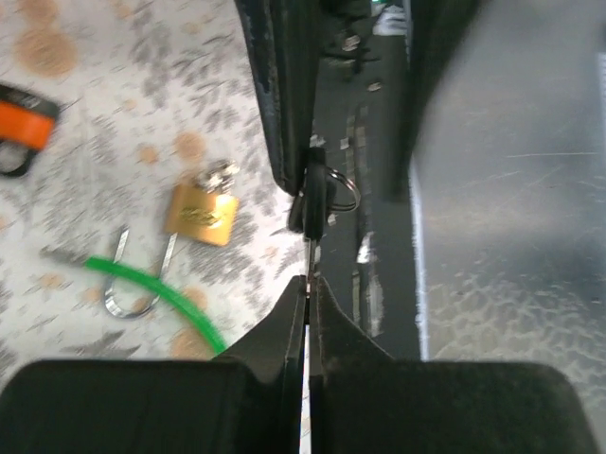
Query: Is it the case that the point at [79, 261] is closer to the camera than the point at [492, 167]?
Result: yes
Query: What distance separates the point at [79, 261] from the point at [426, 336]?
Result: 35.6 centimeters
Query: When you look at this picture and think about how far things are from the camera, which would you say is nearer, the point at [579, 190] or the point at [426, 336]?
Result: the point at [426, 336]
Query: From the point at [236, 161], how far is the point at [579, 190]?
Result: 47.7 centimeters
